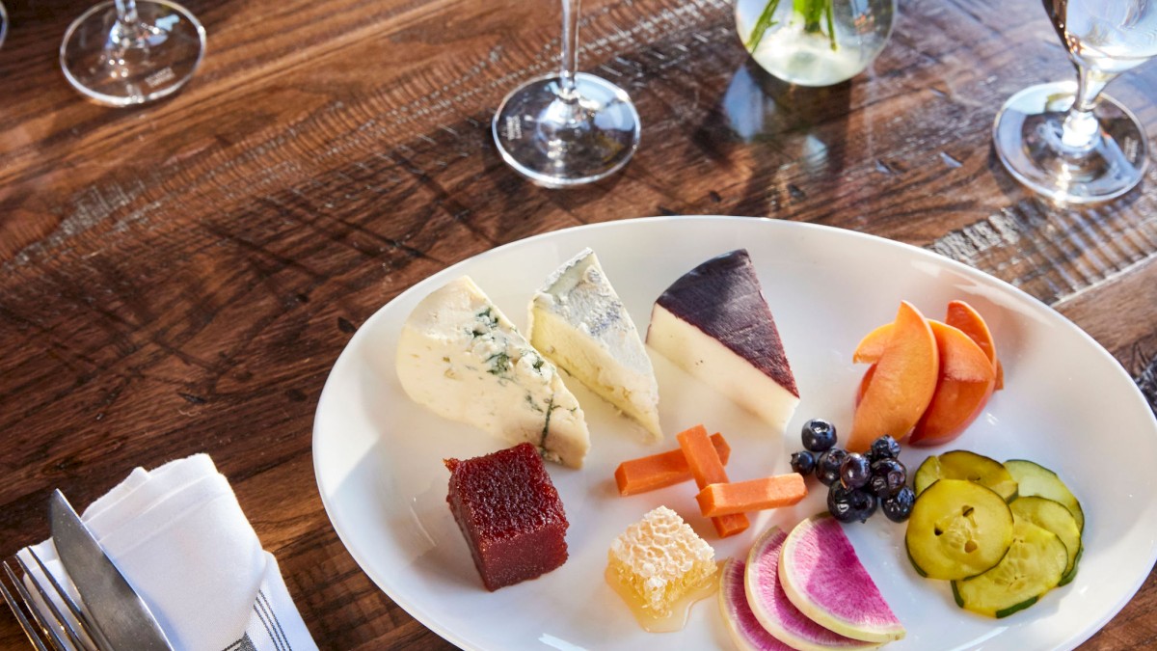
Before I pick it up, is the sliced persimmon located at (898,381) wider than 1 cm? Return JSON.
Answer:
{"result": true}
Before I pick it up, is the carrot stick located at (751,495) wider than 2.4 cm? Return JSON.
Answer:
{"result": false}
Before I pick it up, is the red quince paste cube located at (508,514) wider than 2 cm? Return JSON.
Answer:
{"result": true}
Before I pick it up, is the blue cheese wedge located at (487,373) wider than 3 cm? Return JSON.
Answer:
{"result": true}
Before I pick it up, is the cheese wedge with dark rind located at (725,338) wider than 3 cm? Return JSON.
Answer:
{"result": true}
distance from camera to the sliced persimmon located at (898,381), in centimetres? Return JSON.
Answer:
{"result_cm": 79.7}
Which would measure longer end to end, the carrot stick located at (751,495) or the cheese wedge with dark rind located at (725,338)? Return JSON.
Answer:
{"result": "cheese wedge with dark rind"}
